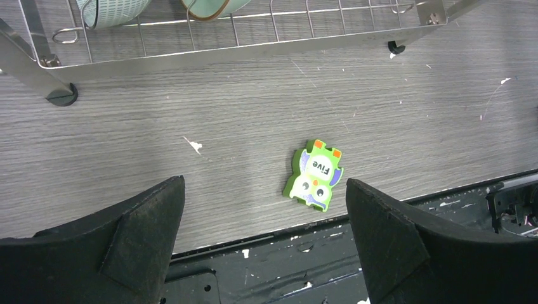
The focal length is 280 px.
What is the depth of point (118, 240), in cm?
8.4
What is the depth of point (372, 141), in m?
0.341
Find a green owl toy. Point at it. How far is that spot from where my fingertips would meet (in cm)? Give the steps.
Where the fingertips would meet: at (264, 186), depth ≈ 14.9 cm
Green owl toy: at (313, 180), depth ≈ 28.8 cm
Forward = object depth - fingertip depth = 28.8 - 14.9 = 13.9 cm
Right of the fingertips ≈ 4.9 cm
Down from the fingertips ≈ 1.1 cm
Total distance = √(forward² + right² + down²) = √(13.9² + 4.9² + 1.1²) = 14.8 cm
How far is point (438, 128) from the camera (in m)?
0.380
